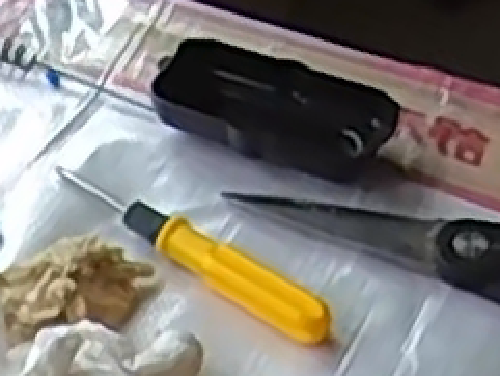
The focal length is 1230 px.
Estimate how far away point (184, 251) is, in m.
0.501
